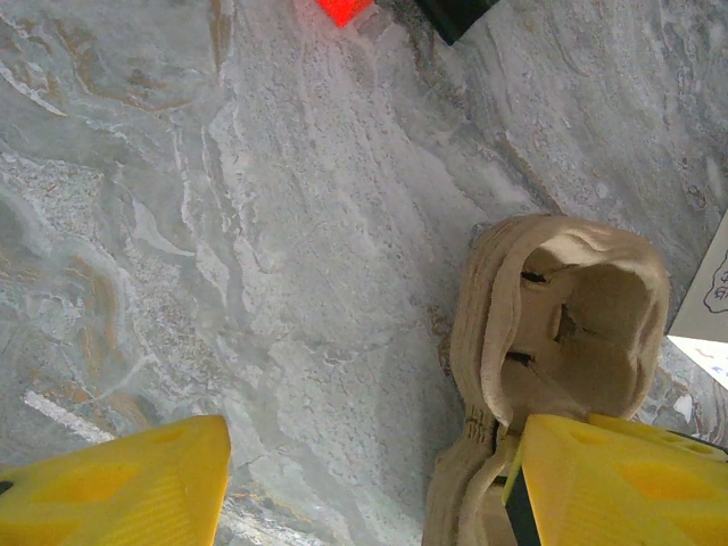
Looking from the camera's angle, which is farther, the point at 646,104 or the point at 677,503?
the point at 646,104

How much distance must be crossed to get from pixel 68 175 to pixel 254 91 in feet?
0.323

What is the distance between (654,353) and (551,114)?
0.163 metres

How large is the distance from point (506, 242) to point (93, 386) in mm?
208

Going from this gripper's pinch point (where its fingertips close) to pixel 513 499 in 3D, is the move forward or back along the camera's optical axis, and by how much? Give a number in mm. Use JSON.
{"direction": "forward", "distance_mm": 92}

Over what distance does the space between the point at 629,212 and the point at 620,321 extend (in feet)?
0.379

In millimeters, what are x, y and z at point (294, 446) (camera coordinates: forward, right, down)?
(242, -41, 94)

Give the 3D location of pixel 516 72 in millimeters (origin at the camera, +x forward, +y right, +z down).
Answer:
(286, 95, -130)

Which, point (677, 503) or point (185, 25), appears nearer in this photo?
point (677, 503)

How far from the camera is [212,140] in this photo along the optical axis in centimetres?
22.8

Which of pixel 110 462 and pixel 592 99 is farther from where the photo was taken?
pixel 592 99

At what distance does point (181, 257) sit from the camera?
223 mm

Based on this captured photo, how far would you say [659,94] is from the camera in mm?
326

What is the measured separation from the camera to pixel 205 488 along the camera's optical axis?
8.1 centimetres

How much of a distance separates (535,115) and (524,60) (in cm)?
3.6

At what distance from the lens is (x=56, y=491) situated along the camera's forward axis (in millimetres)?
64

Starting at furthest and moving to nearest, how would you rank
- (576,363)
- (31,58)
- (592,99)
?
(592,99), (576,363), (31,58)

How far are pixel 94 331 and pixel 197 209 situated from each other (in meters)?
0.076

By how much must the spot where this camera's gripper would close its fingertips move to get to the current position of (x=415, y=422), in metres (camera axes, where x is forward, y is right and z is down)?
(0.172, 0.026, 0.054)

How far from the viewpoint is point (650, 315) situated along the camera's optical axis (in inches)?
9.31

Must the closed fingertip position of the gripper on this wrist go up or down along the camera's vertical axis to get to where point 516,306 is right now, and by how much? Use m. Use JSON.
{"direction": "up", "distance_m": 0.020}

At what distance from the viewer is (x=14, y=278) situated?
201mm

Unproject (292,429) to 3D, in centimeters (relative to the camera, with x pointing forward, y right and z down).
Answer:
(24.2, -4.2, 8.5)

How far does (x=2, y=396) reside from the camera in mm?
200

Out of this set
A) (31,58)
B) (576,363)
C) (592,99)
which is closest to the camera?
(31,58)

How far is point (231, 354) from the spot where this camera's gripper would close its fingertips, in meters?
0.157

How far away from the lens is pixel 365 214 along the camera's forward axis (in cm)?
25.4
